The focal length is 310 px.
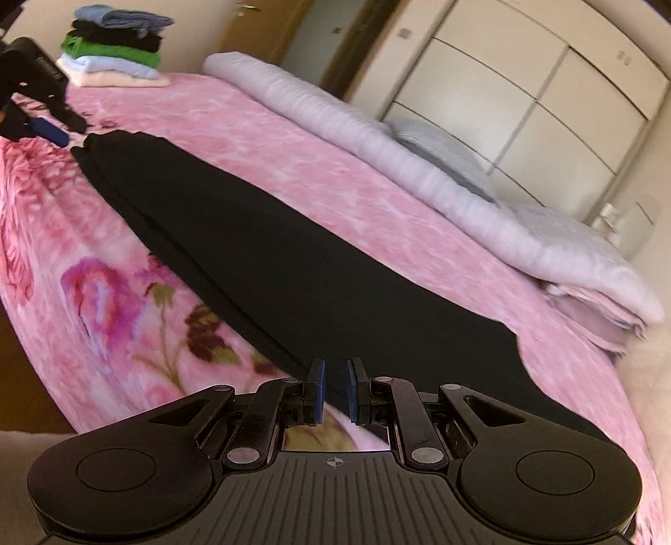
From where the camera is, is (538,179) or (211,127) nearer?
(211,127)

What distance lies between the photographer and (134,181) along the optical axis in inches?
11.45

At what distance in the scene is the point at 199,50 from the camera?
4.881 ft

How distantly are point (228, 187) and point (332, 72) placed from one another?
2.789m

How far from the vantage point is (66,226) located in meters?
0.208

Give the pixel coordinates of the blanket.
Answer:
(336, 168)

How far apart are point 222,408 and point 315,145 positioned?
0.837 metres

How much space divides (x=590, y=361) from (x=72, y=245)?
40.42 inches

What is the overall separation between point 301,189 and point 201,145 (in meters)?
0.192

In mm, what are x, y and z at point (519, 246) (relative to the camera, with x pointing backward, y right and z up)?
(-747, 508, 120)

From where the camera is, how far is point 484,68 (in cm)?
168.1

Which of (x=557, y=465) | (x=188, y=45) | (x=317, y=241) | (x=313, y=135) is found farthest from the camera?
(x=188, y=45)

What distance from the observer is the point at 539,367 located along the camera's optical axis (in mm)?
427

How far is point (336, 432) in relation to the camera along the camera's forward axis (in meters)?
0.195

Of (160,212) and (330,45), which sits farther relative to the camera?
(330,45)

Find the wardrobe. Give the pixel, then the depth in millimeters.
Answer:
(524, 71), 1541 millimeters

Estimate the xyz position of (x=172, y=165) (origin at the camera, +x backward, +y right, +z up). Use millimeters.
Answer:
(-347, -207, 161)

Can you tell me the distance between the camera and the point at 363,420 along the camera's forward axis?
0.093 meters

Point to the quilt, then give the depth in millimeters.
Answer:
(357,126), 882 millimeters

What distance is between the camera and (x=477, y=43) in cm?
161.1
